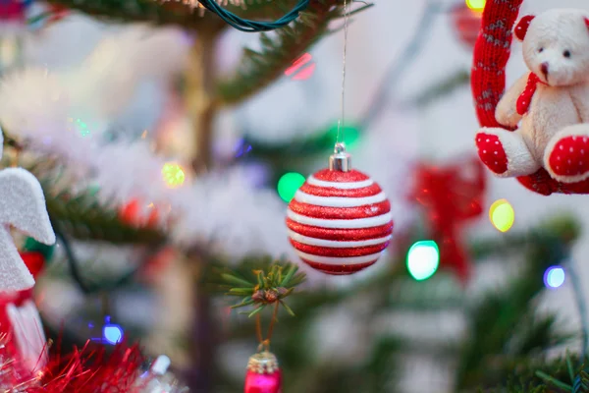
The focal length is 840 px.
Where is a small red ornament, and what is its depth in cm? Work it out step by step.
Pixel: (451, 207)
Opposite edges: (450, 165), (463, 282)
Apparent size = √((463 − 450)² + (282 − 165)²) = 118 px
True size ≈ 9.5 cm
Depth = focal length × true size / apparent size = 840 × 9.5 / 118 = 67.6 cm
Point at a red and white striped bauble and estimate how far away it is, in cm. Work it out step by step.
Pixel: (340, 221)
Opposite edges: (329, 169), (349, 273)
Apparent size = √((349 − 329)² + (273 − 169)²) = 106 px
True size ≈ 5.7 cm
Depth = focal length × true size / apparent size = 840 × 5.7 / 106 = 45.2 cm
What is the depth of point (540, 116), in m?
0.407
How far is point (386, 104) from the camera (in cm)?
80.0
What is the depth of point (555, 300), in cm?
77.8
